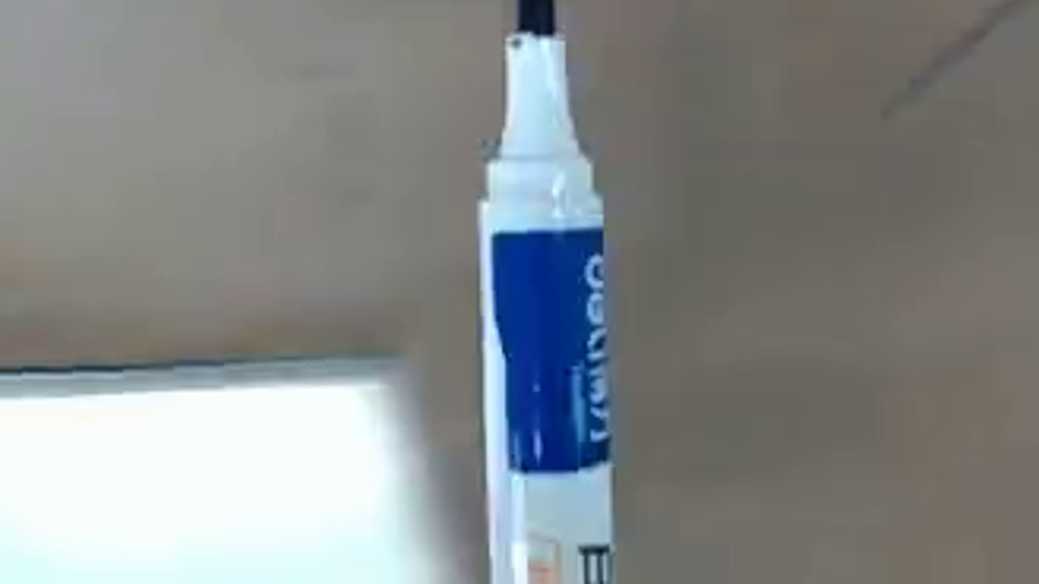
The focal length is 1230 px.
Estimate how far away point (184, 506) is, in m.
0.312
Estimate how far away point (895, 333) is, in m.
0.241
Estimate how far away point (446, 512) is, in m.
0.292
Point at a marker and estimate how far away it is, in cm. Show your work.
Position in the image: (547, 405)
Endpoints: (489, 487), (612, 484)
Apparent span = √((612 − 489)² + (487 − 484)²) = 123 px
Physical span ≈ 1.3 cm
Distance from the camera = focal length × physical span ÷ apparent span = 1230 × 1.3 ÷ 123 = 13.0 cm
